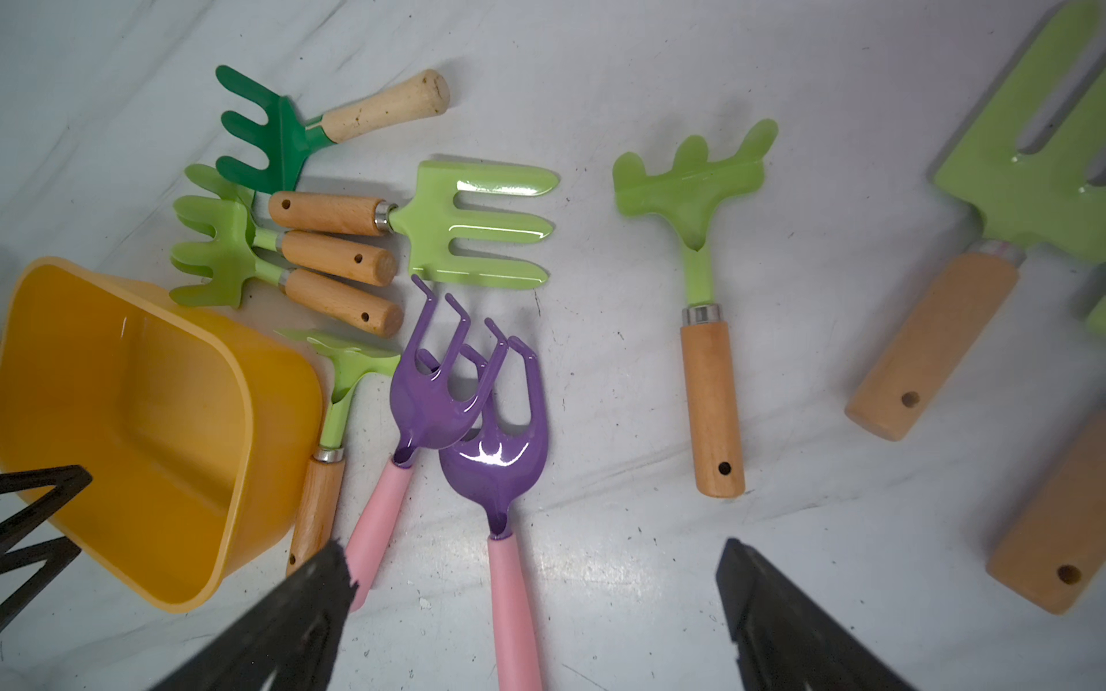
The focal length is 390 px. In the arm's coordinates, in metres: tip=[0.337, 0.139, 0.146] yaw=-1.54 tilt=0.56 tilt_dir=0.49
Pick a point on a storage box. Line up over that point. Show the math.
Storage box: at (150, 420)
Going straight down, the gripper lands at: (602, 449)
Offset right in the picture ~ -0.379 m
Offset up in the picture ~ -0.001 m
Picture right, in the arm's axes = (cos(yaw), sin(yaw)) = (cos(-1.54), sin(-1.54)) = (0.031, -1.000)
Picture up, in the arm's axes = (-sin(yaw), cos(yaw)) = (1.000, 0.031)
Move = offset right * picture right + offset up * picture up = -0.379 * (0.031, -1.000) + (-0.001) * (1.000, 0.031) = (-0.013, 0.379) m
Target = tip + move = (0.337, 0.139) + (-0.013, 0.379) = (0.324, 0.518) m
Distance to move = sqrt((-0.013)**2 + 0.379**2) = 0.379 m
Lined up before the move (within 0.02 m)? 0.379 >= 0.02, so no
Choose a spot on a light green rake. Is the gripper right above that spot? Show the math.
Light green rake: at (703, 311)
Going straight down, the gripper lands at: (602, 449)
Offset right in the picture ~ 0.052 m
Offset up in the picture ~ 0.070 m
Picture right, in the arm's axes = (cos(yaw), sin(yaw)) = (cos(-1.54), sin(-1.54)) = (0.031, -1.000)
Picture up, in the arm's axes = (-sin(yaw), cos(yaw)) = (1.000, 0.031)
Move = offset right * picture right + offset up * picture up = 0.052 * (0.031, -1.000) + 0.070 * (1.000, 0.031) = (0.072, -0.050) m
Target = tip + move = (0.337, 0.139) + (0.072, -0.050) = (0.409, 0.089) m
Distance to move = sqrt(0.072**2 + (-0.050)**2) = 0.088 m
Lined up (within 0.02 m)? 0.088 >= 0.02, so no
